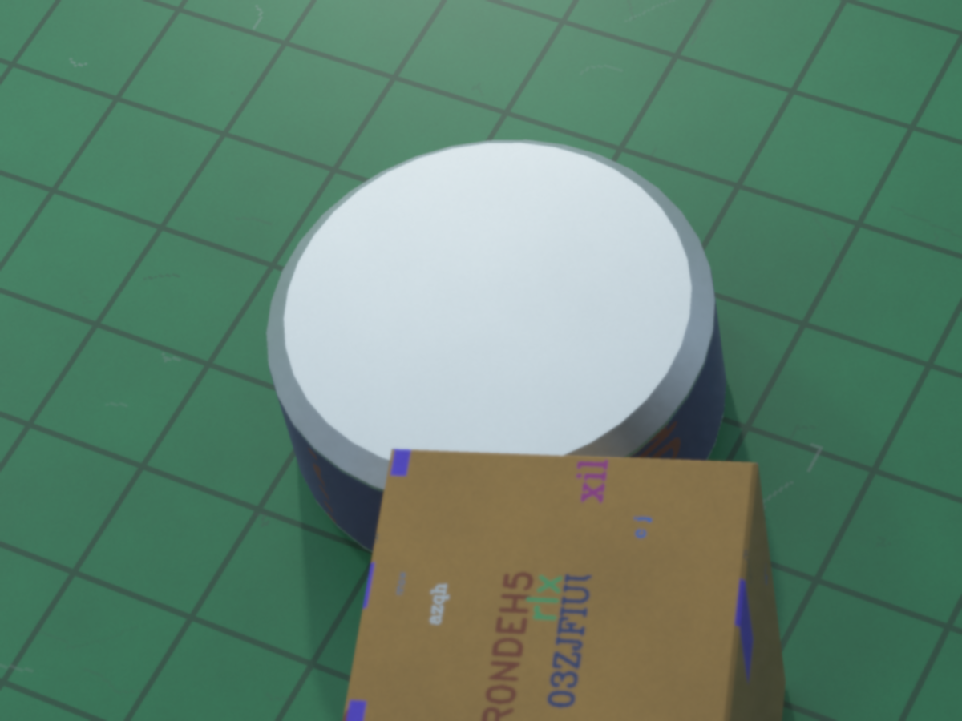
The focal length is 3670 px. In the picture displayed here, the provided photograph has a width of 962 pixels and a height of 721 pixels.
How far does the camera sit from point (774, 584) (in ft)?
2.24

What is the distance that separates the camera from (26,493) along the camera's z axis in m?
0.72

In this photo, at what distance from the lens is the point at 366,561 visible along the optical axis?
2.293 feet

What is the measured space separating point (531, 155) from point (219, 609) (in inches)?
4.16

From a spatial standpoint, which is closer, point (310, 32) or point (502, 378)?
point (502, 378)

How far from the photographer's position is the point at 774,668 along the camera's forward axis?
650 mm

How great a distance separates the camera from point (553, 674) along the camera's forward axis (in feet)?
1.95

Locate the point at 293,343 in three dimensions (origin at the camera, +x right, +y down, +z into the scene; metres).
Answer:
(-0.035, -0.003, 0.688)

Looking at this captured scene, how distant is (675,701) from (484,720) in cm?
3.1

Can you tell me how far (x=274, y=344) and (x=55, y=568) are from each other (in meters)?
0.06

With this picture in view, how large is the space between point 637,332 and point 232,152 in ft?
0.40

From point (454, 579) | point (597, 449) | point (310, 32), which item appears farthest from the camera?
point (310, 32)

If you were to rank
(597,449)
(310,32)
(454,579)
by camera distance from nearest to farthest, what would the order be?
(454,579), (597,449), (310,32)

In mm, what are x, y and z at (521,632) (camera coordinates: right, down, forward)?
(7, 44, 599)

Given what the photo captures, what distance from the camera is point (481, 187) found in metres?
0.70

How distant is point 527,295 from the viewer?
687 mm

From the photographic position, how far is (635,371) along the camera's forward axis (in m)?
0.67

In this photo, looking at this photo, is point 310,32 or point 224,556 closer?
point 224,556

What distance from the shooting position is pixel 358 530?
0.69 meters

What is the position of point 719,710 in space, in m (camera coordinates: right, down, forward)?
(0.038, 0.056, 0.585)

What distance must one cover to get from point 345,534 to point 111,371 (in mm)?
65

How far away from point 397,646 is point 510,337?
98 millimetres
